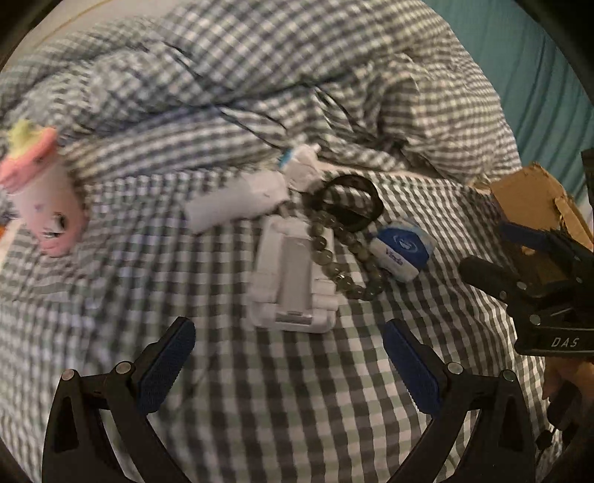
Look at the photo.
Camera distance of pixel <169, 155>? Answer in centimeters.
22.8 cm
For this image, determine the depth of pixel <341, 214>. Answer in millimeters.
214 mm
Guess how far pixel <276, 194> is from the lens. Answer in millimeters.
206 mm
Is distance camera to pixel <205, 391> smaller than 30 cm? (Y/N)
Y
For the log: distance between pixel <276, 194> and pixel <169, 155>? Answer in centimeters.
14.8 cm
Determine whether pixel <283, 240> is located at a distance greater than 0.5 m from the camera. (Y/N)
N
